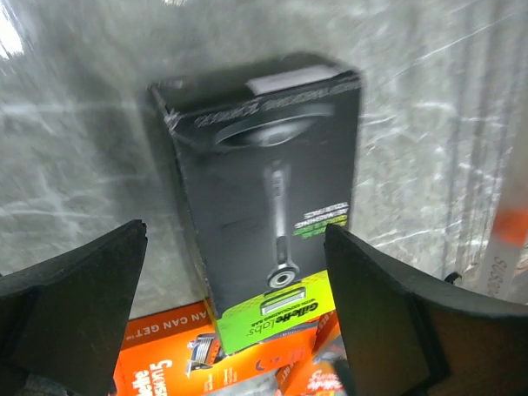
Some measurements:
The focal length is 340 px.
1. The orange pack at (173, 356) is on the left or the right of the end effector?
Left, I think.
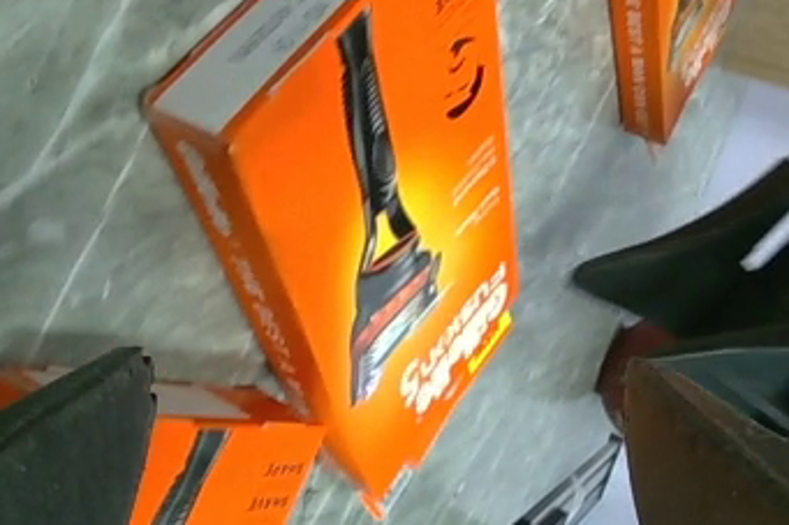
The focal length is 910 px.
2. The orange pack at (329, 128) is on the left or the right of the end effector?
Left, I think.
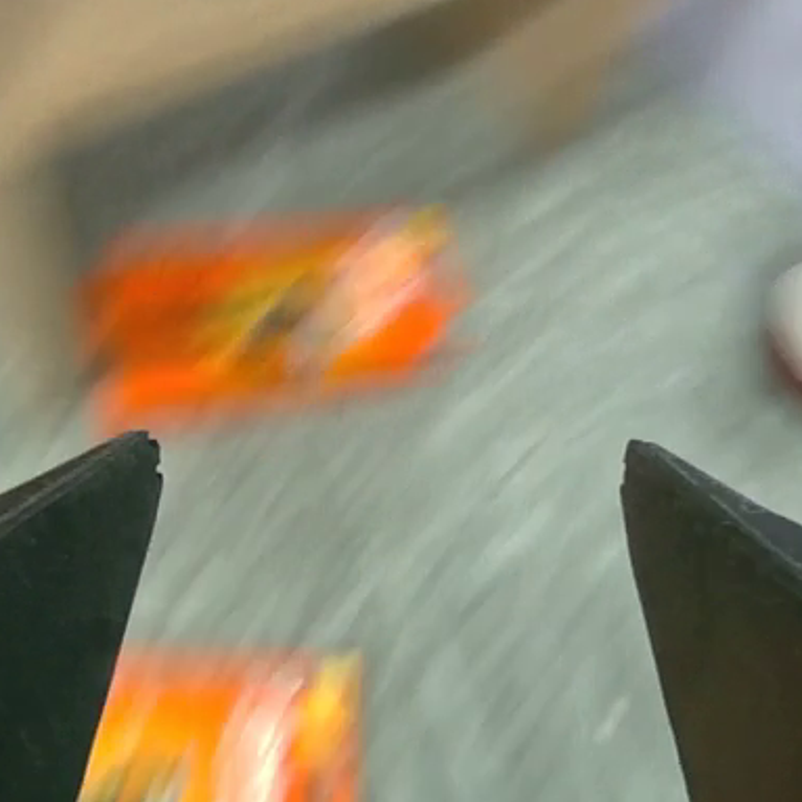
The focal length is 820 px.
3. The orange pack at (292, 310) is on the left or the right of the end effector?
Left, I think.
